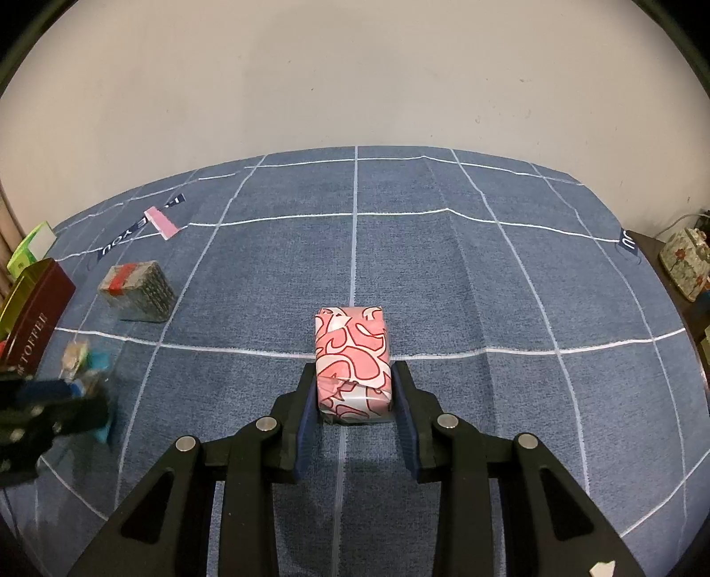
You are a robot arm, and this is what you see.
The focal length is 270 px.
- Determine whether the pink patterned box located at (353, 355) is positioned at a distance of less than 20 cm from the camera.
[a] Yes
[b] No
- a
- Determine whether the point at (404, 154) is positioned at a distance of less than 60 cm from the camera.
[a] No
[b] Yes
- b
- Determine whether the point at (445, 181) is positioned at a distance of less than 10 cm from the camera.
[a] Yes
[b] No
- b
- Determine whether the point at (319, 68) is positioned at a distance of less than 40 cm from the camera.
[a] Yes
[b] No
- a
